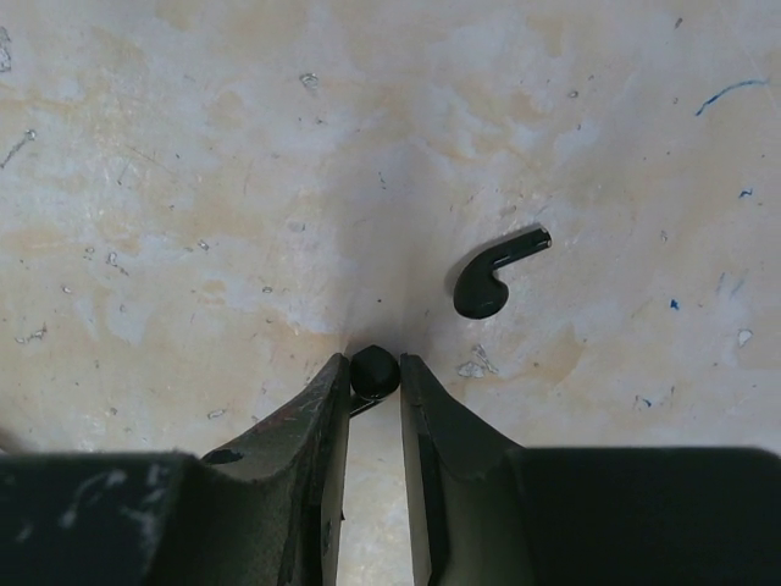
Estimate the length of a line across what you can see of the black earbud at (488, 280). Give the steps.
True span ≈ 2.9 cm
Opposite edges: (462, 315), (526, 232)
Apparent span = √((526 - 462)² + (315 - 232)²) = 105 px
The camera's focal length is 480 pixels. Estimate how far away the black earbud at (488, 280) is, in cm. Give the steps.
Depth = focal length · true span / apparent span = 480 · 2.9 / 105 = 13.3 cm
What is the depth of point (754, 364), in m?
0.149
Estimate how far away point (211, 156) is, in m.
0.130
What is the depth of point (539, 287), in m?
0.141
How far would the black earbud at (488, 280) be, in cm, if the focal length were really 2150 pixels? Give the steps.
Depth = focal length · true span / apparent span = 2150 · 2.9 / 105 = 59.4 cm
